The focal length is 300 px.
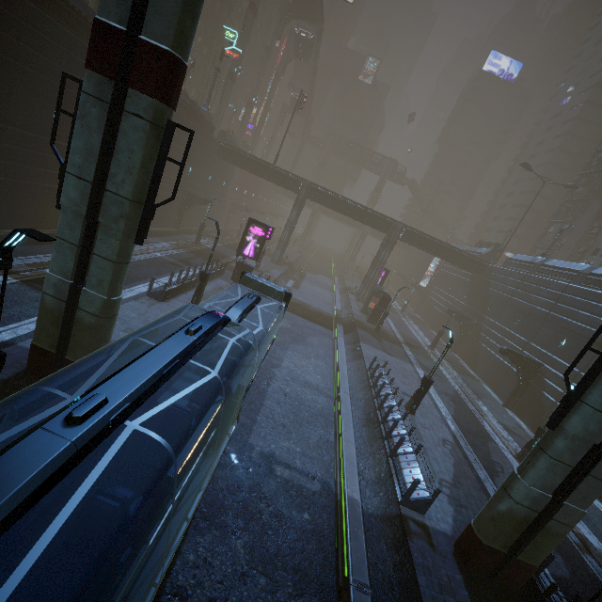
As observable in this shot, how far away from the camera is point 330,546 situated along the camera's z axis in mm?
9828

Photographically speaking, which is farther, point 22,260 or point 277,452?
point 22,260

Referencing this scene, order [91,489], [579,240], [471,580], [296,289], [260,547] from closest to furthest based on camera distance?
1. [91,489]
2. [260,547]
3. [471,580]
4. [296,289]
5. [579,240]

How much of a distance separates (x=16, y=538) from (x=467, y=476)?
16951mm

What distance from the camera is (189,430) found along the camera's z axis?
5.55 meters

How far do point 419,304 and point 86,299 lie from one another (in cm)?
5419

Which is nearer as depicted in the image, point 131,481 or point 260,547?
point 131,481

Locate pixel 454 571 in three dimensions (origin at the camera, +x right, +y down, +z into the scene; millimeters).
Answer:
(4894, 8605, 9578)

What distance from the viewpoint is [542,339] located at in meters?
27.0

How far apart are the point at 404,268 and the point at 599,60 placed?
5440cm

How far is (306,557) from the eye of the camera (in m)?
9.19

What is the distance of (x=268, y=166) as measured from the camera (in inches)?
1559

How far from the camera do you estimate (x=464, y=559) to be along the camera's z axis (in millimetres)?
9828

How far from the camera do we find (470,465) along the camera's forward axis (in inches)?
619

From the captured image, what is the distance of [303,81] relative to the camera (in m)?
65.5

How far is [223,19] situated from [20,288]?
52910mm

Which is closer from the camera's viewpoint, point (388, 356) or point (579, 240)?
point (388, 356)

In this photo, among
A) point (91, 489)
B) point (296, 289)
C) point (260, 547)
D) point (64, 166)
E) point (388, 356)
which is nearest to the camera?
point (91, 489)

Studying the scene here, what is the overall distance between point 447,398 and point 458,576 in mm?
15001

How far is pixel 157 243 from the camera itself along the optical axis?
1141 inches

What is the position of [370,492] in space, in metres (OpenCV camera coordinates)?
(2.82, 7.80, 12.26)

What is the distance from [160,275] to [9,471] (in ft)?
69.1

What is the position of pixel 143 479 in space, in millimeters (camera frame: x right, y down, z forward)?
(-2591, 2931, 4949)
